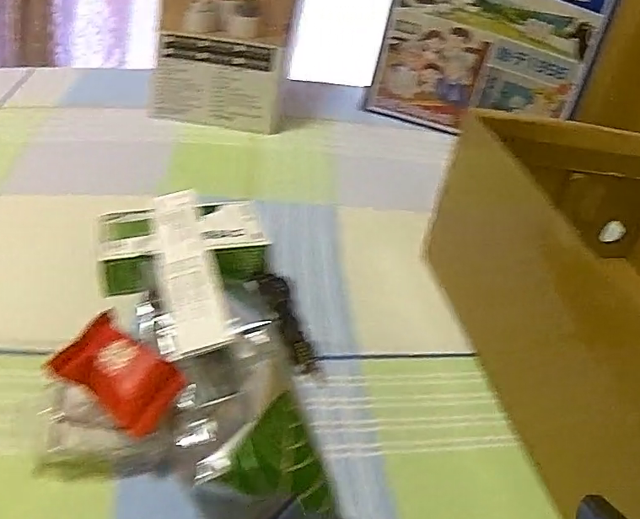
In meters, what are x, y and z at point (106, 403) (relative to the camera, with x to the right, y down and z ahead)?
(-0.105, 0.065, 0.289)

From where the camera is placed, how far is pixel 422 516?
0.980ft

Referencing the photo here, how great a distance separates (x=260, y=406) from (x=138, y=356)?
0.065 metres

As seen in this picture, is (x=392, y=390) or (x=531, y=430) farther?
(x=392, y=390)

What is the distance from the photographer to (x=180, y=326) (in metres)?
0.277

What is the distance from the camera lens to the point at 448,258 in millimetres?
440

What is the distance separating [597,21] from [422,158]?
0.229 m

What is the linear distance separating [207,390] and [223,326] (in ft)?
0.102

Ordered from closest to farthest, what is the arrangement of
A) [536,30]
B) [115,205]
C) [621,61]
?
1. [115,205]
2. [536,30]
3. [621,61]

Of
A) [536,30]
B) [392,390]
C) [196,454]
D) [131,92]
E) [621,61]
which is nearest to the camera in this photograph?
[196,454]

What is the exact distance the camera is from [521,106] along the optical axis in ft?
2.079

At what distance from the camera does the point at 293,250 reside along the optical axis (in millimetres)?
464

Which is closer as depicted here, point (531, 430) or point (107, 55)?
point (531, 430)

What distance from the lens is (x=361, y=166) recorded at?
1.917 ft

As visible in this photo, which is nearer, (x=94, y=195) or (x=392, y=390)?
(x=392, y=390)

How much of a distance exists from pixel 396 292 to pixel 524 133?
14.5 cm

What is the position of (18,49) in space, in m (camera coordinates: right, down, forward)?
(-0.742, -0.523, 1.348)

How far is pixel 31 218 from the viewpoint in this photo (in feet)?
1.484

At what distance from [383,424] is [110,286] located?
0.194m

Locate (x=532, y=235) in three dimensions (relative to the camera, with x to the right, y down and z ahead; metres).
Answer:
(0.114, -0.015, 0.330)

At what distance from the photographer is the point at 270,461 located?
0.276 m

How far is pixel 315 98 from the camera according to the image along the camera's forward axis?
695mm

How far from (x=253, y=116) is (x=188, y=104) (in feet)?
0.215
